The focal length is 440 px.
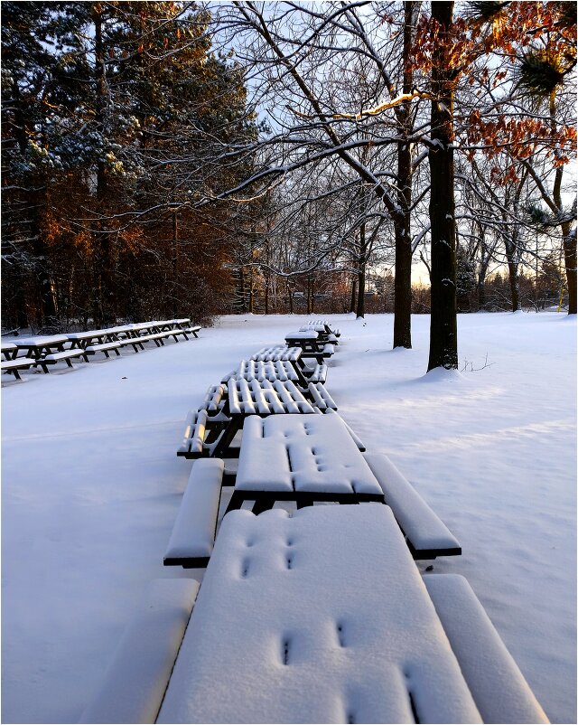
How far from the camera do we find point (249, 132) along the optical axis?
990cm

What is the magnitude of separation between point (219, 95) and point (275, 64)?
1078 mm

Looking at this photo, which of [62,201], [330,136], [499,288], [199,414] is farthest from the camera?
[499,288]

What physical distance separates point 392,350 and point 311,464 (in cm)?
903

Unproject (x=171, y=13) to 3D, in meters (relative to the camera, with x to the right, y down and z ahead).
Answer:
(-2.27, -6.71, 8.42)

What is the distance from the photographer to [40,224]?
16688 mm

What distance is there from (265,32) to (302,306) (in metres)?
36.5

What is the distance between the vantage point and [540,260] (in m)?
9.40

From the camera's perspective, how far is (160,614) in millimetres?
1480

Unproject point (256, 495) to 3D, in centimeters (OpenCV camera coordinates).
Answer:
(-16, 66, 216)

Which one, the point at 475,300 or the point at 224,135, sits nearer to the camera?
the point at 224,135

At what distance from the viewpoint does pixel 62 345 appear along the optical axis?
37.5ft

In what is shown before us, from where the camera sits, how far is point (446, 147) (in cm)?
727

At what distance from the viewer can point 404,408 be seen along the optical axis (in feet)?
18.7

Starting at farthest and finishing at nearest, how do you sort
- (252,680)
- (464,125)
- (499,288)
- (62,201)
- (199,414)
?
(499,288)
(62,201)
(464,125)
(199,414)
(252,680)

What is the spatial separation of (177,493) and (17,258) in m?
17.1

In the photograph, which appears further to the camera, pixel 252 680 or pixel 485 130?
pixel 485 130

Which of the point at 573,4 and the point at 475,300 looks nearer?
the point at 573,4

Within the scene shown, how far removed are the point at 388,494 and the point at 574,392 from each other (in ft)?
17.5

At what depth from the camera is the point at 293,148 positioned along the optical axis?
7.77 metres

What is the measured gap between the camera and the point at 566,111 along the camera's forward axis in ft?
28.2

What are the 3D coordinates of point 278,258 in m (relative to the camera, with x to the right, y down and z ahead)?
(-0.35, -3.54, 14.86)

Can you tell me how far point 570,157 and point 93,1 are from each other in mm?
16823
